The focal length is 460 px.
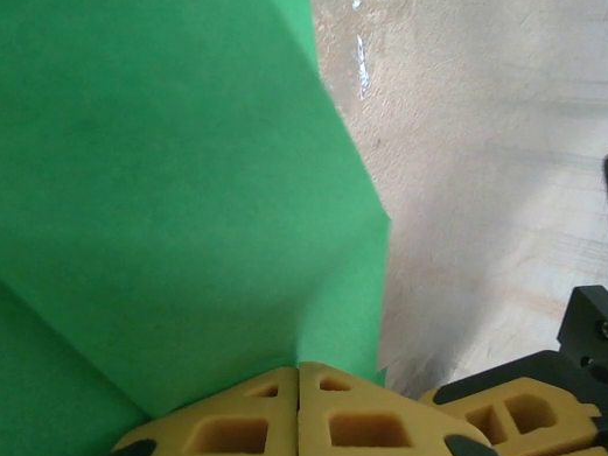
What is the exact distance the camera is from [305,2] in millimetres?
76

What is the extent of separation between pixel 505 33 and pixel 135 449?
155 millimetres

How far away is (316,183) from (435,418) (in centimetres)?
4.4

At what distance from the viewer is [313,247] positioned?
90mm

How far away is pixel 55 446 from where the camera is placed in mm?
60

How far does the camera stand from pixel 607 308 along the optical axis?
137mm

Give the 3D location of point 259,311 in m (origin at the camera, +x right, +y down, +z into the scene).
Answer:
(-0.008, 0.015, 0.083)

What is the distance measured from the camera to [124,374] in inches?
2.60

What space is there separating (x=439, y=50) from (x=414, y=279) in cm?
6.3

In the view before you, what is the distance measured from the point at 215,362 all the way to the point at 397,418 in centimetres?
3.1

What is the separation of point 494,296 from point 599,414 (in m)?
0.09

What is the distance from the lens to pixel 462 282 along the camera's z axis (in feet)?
0.55

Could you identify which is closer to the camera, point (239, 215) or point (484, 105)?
point (239, 215)

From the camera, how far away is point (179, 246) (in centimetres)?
6.7

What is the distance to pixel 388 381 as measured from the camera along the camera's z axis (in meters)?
0.14

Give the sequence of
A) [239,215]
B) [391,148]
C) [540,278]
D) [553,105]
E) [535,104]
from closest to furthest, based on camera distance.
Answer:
[239,215] < [391,148] < [535,104] < [553,105] < [540,278]

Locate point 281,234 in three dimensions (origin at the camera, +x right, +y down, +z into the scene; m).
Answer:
(-0.004, 0.001, 0.082)

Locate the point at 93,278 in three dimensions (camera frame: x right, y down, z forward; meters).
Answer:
(-0.027, 0.007, 0.059)

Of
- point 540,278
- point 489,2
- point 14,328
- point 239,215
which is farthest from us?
point 540,278

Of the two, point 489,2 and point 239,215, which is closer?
point 239,215

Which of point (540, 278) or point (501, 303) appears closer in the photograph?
point (501, 303)

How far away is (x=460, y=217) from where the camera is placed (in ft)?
0.49

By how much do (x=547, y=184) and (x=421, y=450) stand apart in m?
0.21
